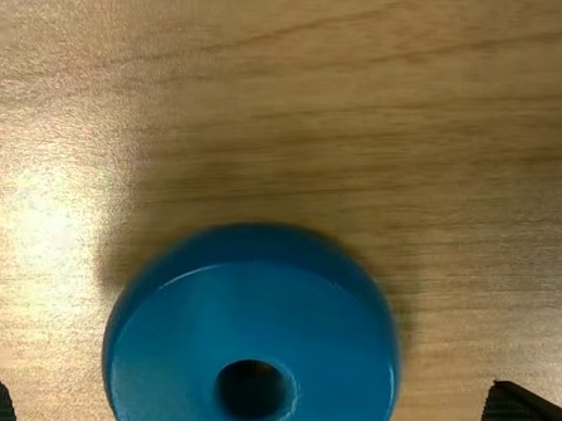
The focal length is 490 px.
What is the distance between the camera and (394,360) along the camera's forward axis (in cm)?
10.5

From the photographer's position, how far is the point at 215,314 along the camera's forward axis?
9.8 centimetres

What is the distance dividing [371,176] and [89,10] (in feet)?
0.224

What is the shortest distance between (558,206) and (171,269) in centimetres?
8.7

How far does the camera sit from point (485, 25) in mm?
102

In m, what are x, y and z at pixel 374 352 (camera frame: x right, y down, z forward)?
(0.019, 0.030, 0.102)

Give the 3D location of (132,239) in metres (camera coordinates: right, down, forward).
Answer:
(-0.035, 0.007, 0.113)

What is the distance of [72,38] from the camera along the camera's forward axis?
99 millimetres

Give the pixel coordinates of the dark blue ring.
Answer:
(252, 360)

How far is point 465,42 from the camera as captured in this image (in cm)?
10.2

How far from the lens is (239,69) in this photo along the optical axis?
102 mm

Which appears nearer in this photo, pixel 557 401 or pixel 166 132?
pixel 166 132

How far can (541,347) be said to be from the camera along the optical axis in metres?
0.126

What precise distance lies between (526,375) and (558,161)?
0.184 feet

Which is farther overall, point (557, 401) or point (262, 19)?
point (557, 401)

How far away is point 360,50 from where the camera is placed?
0.102 m

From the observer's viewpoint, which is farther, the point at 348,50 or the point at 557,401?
the point at 557,401

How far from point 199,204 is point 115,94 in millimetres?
30
